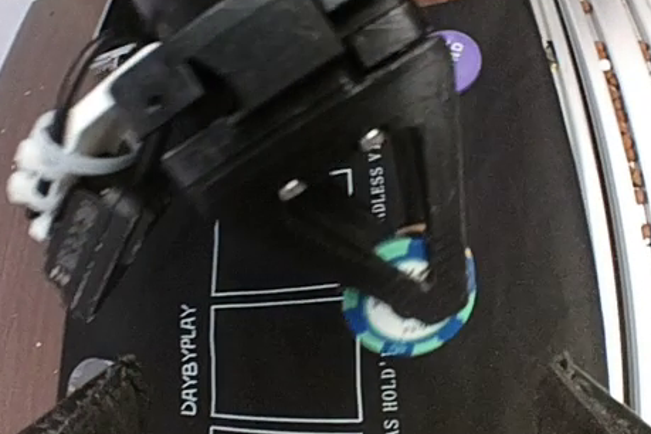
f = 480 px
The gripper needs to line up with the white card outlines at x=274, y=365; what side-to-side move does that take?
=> Left by 3.9 cm
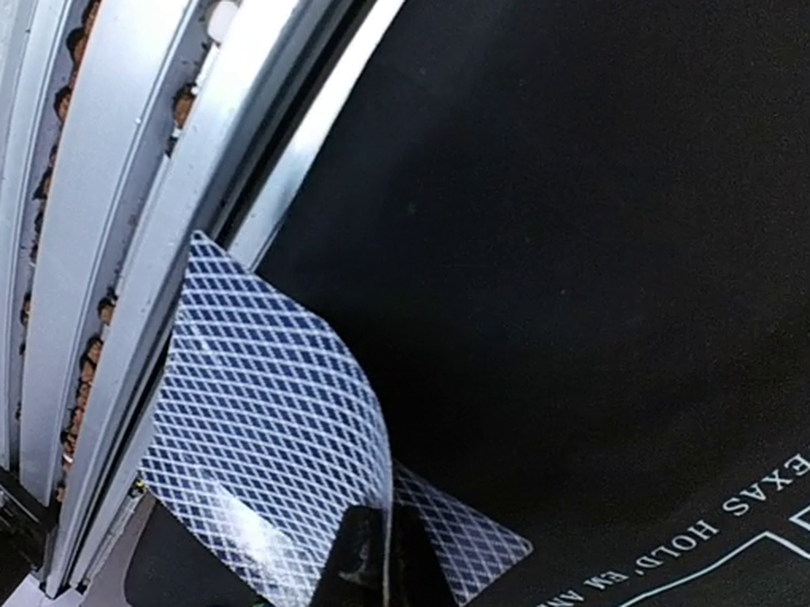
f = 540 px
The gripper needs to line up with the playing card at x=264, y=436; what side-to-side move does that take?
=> Left by 2.4 cm
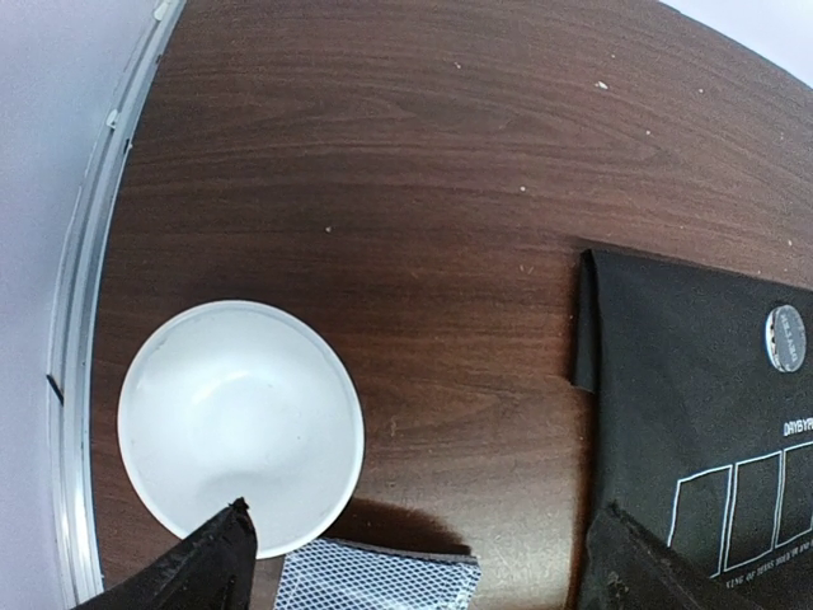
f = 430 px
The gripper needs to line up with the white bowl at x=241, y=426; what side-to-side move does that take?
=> Left by 9.7 cm
